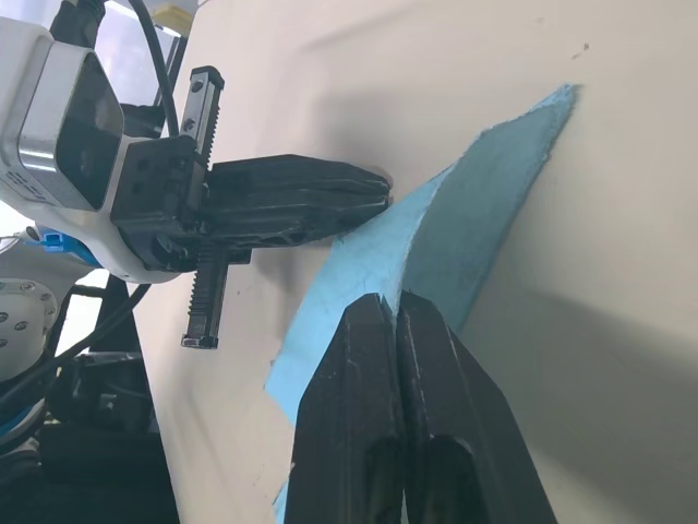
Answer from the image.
how far away is the surface at (279, 294) from the surface at (488, 297) 0.12 metres.
How far away from the viewer does the surface at (660, 194) sit? 0.09 metres.
camera distance: the surface at (244, 500) less than the surface at (488, 297)? Nope.
For this image, determine the depth of the surface at (279, 294). 0.21 metres.
Find the depth of the surface at (267, 239). 0.17 metres.
What's the 3D distance the surface at (301, 331) to the surface at (660, 194)? 0.13 metres.
the camera and the surface at (500, 168) more than 0.07 metres apart? Yep.
Give an estimate of the distance between the surface at (267, 239) and the surface at (500, 168). 0.09 metres.
